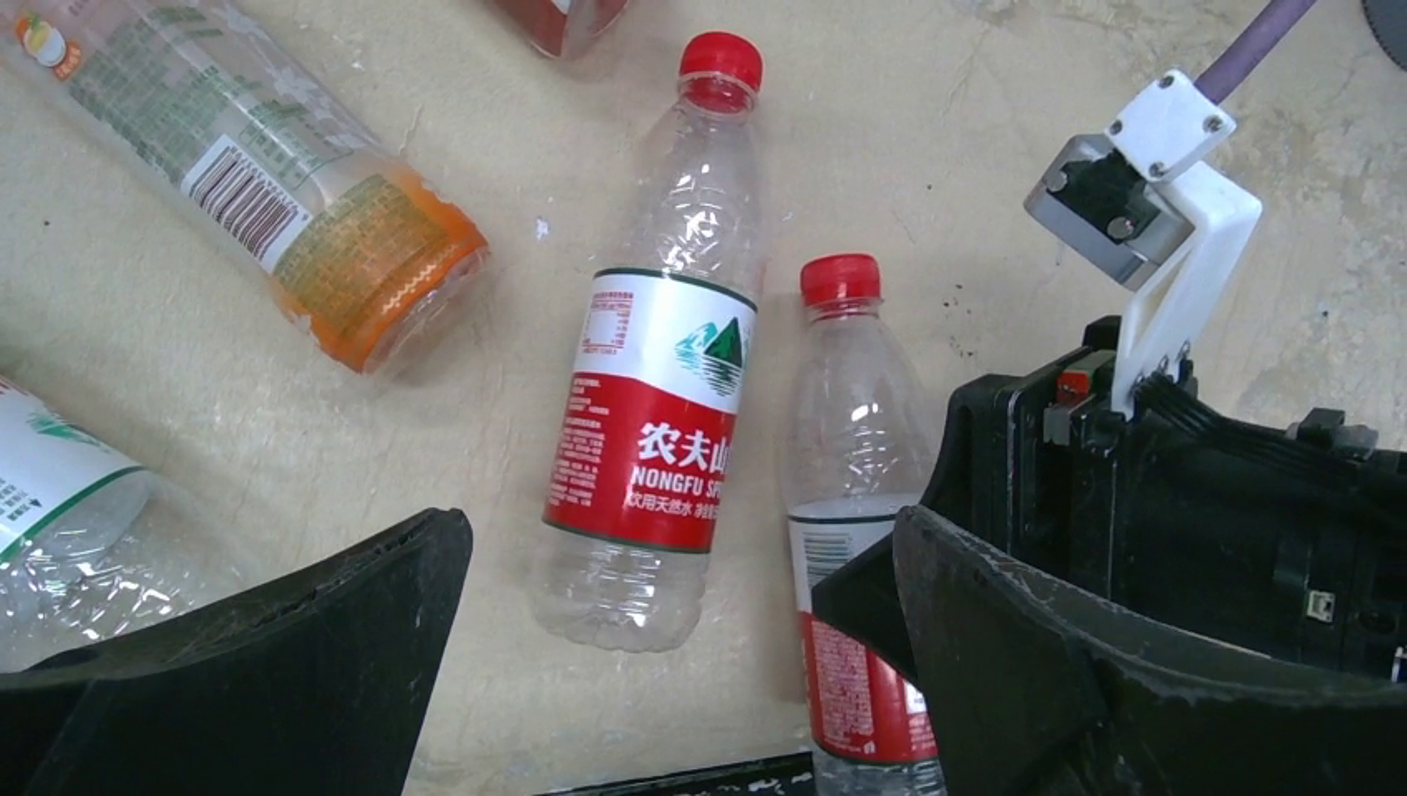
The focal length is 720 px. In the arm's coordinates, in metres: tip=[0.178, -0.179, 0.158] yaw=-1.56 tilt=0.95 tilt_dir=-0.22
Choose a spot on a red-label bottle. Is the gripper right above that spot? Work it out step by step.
Red-label bottle: at (651, 435)
Going straight down, the gripper lands at: (603, 498)
Offset right in the image: about 0.014 m
Offset up in the image: about 0.021 m
Image right, in the arm's axes = (cos(yaw), sin(yaw)) = (cos(-1.56), sin(-1.56)) = (0.011, -1.000)
Image up, in the arm's axes = (-sin(yaw), cos(yaw)) = (1.000, 0.011)
Move = offset right * image right + offset up * image up = 0.014 * (0.011, -1.000) + 0.021 * (1.000, 0.011) = (0.021, -0.014) m
New position = tip + move = (0.178, -0.179) + (0.021, -0.014) = (0.199, -0.193) m
Distance to move = sqrt(0.021^2 + (-0.014)^2) = 0.025 m
Lined up (within 0.02 m)? 0.025 >= 0.02, so no
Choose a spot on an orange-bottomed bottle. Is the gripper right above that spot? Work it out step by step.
Orange-bottomed bottle: at (248, 174)
Going straight down, the gripper lands at: (603, 498)
Offset right in the image: about -0.107 m
Offset up in the image: about 0.095 m
Image right, in the arm's axes = (cos(yaw), sin(yaw)) = (cos(-1.56), sin(-1.56)) = (0.011, -1.000)
Image up, in the arm's axes = (-sin(yaw), cos(yaw)) = (1.000, 0.011)
Move = offset right * image right + offset up * image up = -0.107 * (0.011, -1.000) + 0.095 * (1.000, 0.011) = (0.094, 0.108) m
New position = tip + move = (0.178, -0.179) + (0.094, 0.108) = (0.272, -0.071) m
Distance to move = sqrt(0.094^2 + 0.108^2) = 0.143 m
Lined up (within 0.02 m)? 0.143 >= 0.02, so no
